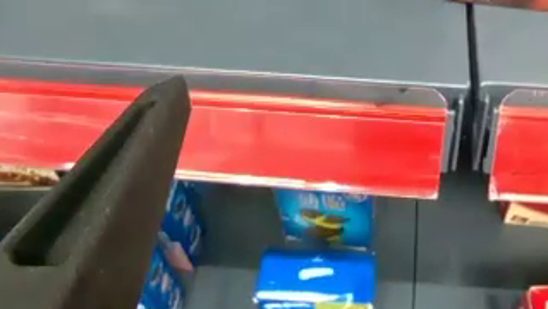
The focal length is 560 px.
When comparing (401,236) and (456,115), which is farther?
(401,236)

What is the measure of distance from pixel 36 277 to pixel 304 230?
1.750 feet

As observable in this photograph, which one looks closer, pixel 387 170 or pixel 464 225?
pixel 387 170

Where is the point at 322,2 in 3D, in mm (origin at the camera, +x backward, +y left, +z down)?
(-250, -22, -69)

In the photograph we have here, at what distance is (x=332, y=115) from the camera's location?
8.66 inches

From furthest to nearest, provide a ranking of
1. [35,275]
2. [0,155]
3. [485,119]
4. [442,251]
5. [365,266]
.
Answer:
[442,251] → [365,266] → [0,155] → [485,119] → [35,275]

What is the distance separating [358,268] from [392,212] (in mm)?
181

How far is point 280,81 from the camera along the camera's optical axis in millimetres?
226

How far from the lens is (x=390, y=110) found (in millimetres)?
213

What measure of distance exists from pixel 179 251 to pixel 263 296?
156 mm

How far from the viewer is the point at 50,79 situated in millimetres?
252

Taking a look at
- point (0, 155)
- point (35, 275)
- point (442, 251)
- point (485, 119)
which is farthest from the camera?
point (442, 251)

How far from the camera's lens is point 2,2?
28.0 centimetres

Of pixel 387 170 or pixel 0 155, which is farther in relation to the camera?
pixel 0 155

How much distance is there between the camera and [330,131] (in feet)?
0.733

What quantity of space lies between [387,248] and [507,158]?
0.416 metres

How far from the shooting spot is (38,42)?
10.20 inches

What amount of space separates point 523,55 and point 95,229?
185mm

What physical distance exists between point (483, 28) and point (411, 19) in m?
0.031

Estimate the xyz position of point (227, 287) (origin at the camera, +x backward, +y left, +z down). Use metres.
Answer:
(-0.620, 0.046, 0.139)

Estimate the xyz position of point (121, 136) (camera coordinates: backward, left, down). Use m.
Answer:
(-0.106, 0.027, -0.003)

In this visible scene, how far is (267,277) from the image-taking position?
479 millimetres

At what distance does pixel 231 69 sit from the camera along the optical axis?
23.3 cm
